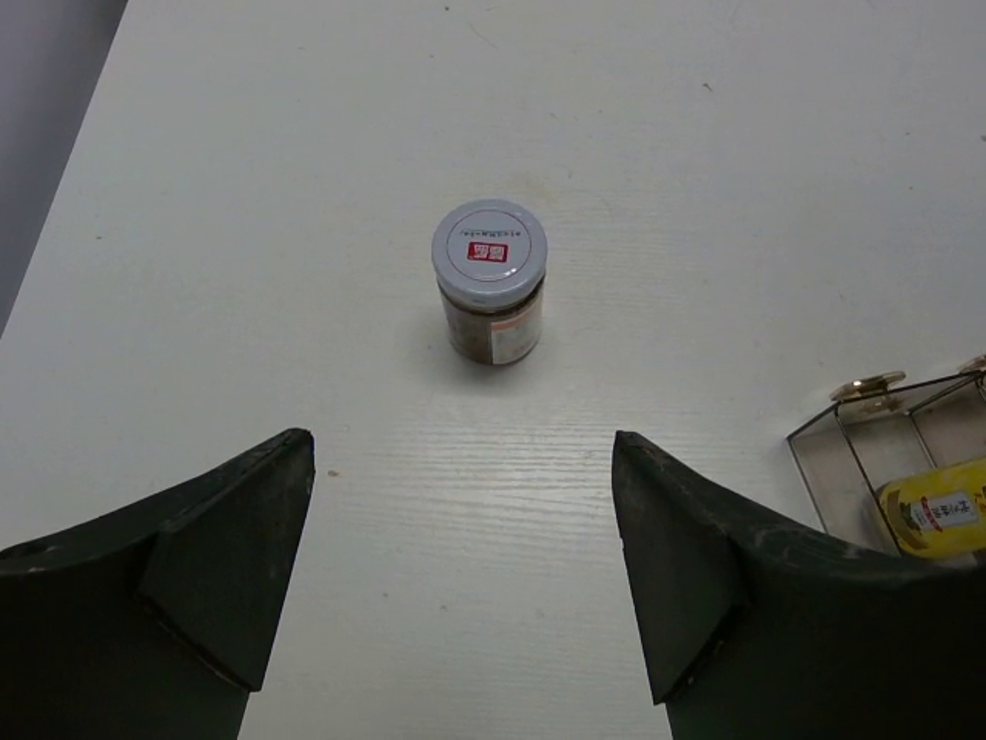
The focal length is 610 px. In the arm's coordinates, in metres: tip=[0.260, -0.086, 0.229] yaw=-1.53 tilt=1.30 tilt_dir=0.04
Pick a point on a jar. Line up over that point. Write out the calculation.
Jar: at (490, 242)
Where the gripper would land: (473, 559)
Error right in the picture ≈ 0.009 m
Error up in the picture ≈ 0.148 m
Picture right, in the arm's axes = (cos(yaw), sin(yaw)) = (cos(-1.53), sin(-1.53)) = (0.041, -0.999)
Picture up, in the arm's axes = (-sin(yaw), cos(yaw)) = (0.999, 0.041)
Move = error right × picture right + error up × picture up = 0.009 × (0.041, -0.999) + 0.148 × (0.999, 0.041) = (0.148, -0.003) m
Goal = tip + move = (0.260, -0.086) + (0.148, -0.003) = (0.408, -0.089) m
Distance to move = √(0.148² + (-0.003)²) = 0.148 m
Lined up already (within 0.02 m)? 0.148 ≥ 0.02, so no
